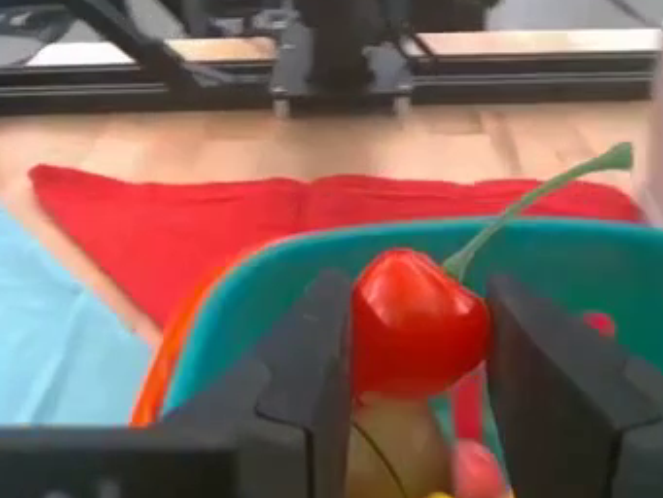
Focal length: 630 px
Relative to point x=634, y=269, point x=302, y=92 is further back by 11.3 in.
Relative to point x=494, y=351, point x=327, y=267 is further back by 6.8 in.
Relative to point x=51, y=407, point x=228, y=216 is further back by 4.7 in.
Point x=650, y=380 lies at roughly 2.7 in from the camera.
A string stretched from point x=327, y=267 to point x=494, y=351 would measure 6.8 in.
